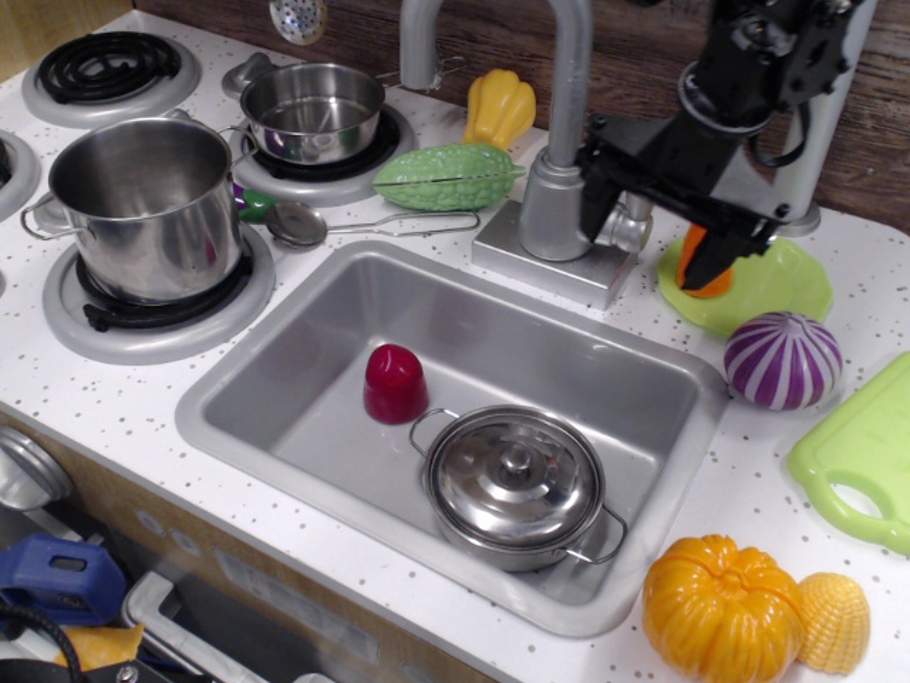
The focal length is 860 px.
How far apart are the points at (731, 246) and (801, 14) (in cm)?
12.7
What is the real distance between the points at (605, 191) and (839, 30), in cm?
12.9
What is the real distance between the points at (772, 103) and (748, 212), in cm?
7.2
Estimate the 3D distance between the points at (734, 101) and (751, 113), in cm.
1.6
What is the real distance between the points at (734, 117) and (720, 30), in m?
0.035
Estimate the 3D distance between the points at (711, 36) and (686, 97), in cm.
2.5
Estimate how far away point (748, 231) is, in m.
0.398
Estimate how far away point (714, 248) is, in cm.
40.8
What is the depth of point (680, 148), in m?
0.377
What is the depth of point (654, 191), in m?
0.412
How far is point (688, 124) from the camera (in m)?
0.365
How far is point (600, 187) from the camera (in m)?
0.414
